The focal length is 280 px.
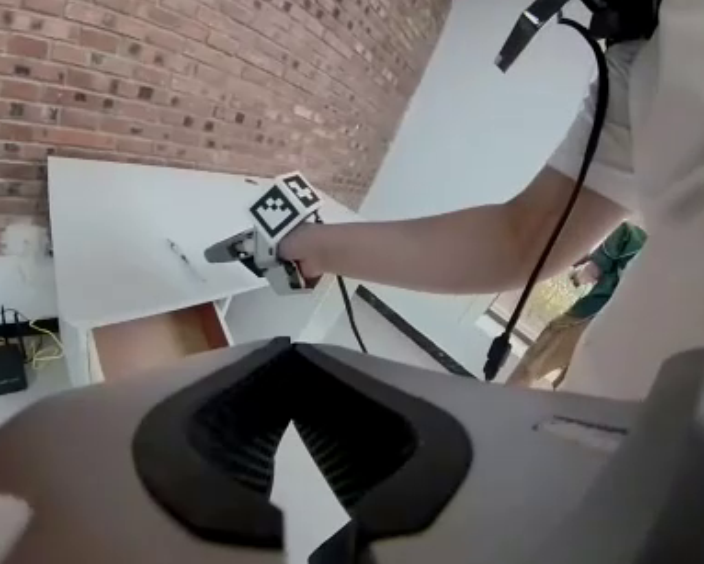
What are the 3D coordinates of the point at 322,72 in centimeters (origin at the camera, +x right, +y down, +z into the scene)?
(-9.4, -92.3, 100.5)

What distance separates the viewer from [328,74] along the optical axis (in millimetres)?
1036

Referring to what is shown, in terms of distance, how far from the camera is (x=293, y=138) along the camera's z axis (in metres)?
1.145

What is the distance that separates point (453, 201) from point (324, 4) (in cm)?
142.4

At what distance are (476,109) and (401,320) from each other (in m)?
1.589

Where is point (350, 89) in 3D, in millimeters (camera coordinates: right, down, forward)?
(30, -968, 1200)

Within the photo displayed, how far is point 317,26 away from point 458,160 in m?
1.265

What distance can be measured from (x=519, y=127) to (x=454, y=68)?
0.592 meters

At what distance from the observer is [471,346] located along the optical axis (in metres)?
2.006

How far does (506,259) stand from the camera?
0.976 ft

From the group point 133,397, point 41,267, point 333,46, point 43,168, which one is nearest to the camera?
point 133,397

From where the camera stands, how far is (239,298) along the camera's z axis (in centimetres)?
139.6

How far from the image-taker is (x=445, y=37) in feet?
4.862

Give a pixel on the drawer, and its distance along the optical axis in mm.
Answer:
(151, 338), 551 mm

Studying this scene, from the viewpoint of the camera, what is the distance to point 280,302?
1243 mm

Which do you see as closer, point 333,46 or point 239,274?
point 239,274

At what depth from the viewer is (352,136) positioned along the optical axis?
1473 millimetres

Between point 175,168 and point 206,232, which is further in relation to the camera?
point 175,168
